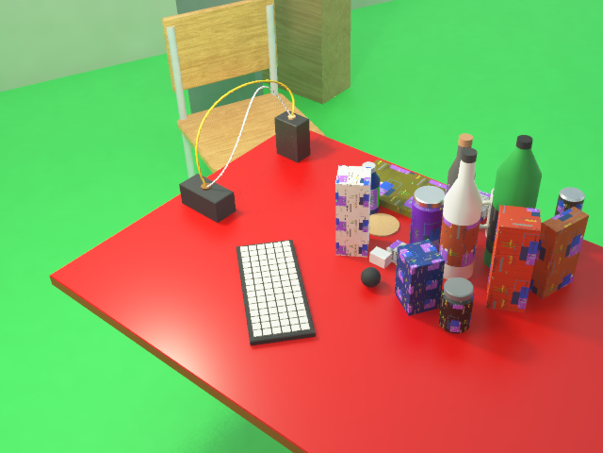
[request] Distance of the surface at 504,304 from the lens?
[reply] 1.53 meters
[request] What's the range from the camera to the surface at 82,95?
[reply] 4.01 meters
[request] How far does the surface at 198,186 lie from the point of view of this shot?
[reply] 1.83 meters
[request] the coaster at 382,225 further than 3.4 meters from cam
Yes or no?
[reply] No
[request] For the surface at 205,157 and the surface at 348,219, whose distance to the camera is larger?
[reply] The surface at 205,157
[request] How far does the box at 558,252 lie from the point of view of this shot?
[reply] 1.50 meters
